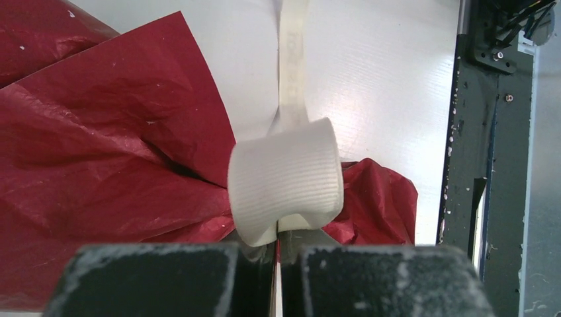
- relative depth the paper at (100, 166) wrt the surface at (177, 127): -2.6 cm
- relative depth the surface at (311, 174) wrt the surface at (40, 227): -5.7 cm
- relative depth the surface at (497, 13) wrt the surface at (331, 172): 25.7 cm
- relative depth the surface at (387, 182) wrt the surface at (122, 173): 10.0 cm
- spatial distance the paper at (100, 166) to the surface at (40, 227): 4.1 cm
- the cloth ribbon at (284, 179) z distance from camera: 9.0 cm
